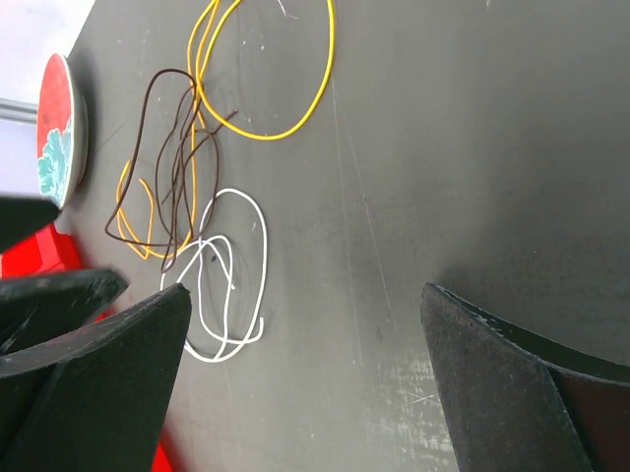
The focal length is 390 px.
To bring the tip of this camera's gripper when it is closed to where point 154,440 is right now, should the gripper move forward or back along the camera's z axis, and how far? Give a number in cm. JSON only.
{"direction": "back", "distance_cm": 3.4}

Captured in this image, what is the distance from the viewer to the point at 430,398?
15.3cm

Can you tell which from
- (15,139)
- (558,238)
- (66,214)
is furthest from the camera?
(15,139)

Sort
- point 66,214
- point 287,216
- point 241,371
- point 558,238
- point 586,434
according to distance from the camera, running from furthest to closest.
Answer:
point 66,214, point 241,371, point 287,216, point 558,238, point 586,434

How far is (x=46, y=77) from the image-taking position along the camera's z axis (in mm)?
540

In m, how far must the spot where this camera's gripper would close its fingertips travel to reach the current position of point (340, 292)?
0.041

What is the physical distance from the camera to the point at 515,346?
0.285 ft

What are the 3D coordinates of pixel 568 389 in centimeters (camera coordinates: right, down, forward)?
(4.3, 2.6, 6.5)

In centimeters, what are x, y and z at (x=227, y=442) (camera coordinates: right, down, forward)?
(-6.0, 13.9, 26.3)

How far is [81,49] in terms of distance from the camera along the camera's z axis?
1.691ft

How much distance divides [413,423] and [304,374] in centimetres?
6.6

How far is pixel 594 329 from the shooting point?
114mm

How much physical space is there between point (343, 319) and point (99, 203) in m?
0.397

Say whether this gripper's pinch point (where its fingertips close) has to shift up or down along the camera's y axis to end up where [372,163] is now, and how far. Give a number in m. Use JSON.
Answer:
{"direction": "up", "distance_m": 0.054}

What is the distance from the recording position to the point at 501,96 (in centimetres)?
13.2

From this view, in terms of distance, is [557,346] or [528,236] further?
[528,236]

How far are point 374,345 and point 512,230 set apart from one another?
7.7 centimetres

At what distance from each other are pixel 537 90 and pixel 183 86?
0.854 ft

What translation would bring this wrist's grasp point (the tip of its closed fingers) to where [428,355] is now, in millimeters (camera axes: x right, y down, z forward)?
(49, 26, 4)

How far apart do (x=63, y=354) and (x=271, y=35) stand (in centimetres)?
20.3

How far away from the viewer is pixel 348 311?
0.601 ft

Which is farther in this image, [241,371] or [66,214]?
[66,214]

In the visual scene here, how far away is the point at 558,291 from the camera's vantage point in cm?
12.0

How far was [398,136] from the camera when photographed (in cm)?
16.2

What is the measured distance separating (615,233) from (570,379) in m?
0.067

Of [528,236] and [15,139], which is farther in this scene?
[15,139]

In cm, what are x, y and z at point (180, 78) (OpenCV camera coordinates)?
(-10.7, -12.8, 30.4)
